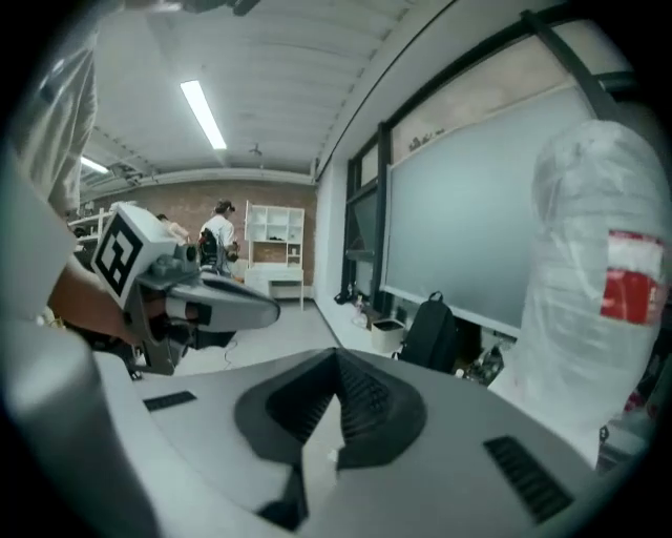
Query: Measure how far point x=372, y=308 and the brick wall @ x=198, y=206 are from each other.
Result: Roughly 3757 millimetres.
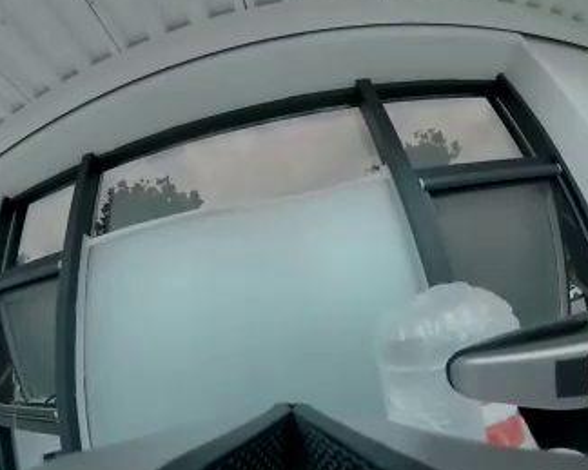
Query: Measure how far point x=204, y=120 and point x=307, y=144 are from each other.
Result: Roughly 629 millimetres.
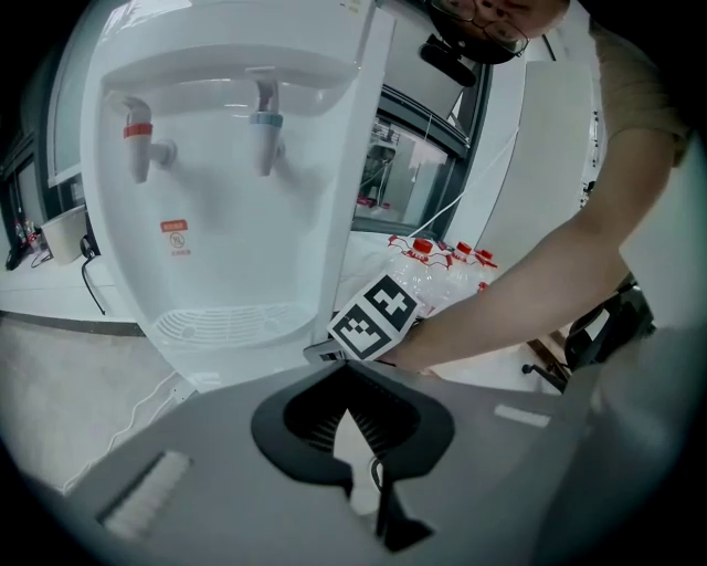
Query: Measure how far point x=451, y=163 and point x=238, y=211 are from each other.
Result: Roughly 1376 millimetres.
